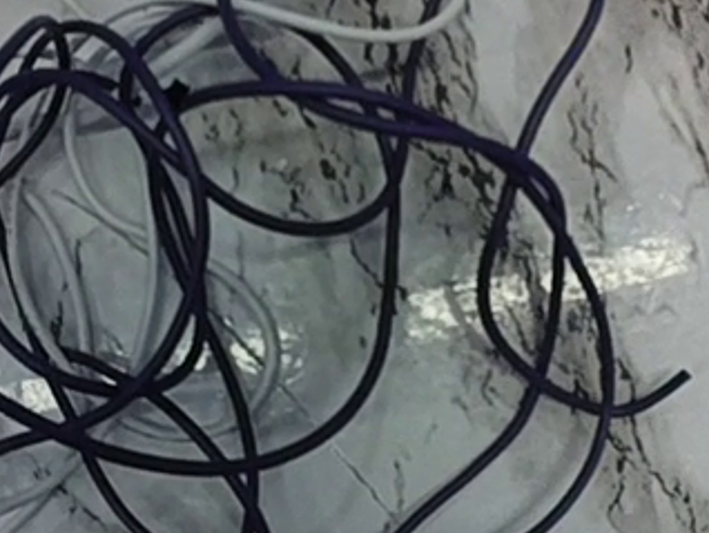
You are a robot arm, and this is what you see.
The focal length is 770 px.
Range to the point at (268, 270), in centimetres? 11.6cm
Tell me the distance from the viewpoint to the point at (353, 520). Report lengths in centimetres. 11.3cm
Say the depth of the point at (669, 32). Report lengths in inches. 4.7in
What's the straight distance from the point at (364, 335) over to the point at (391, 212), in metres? 0.020m
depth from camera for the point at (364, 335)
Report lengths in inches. 4.6in
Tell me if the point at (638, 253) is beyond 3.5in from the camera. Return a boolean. True
